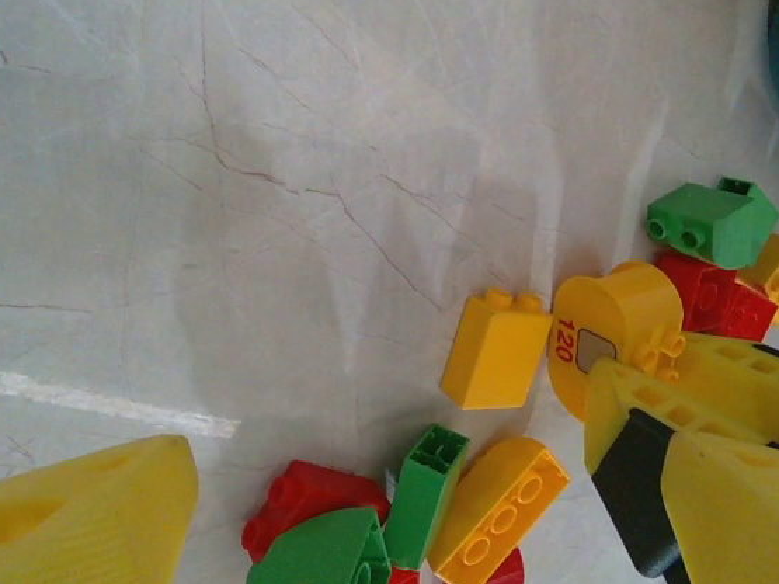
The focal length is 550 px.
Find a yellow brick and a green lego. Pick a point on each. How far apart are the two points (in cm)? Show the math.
Yellow brick: pixel (503, 330), depth ≈ 19.5 cm
Green lego: pixel (334, 551), depth ≈ 16.2 cm
Difference in the image plane ≈ 8.2 cm
Depth difference = 19.5 − 16.2 = 3.3 cm
Total distance = √(difference in the image plane² + depth difference²) = √(8.2² + 3.3²) = 8.8 cm
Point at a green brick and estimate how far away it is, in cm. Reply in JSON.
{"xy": [720, 225], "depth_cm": 22.0}
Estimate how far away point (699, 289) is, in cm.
24.7
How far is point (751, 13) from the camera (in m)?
0.238
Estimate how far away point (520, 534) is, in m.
0.227
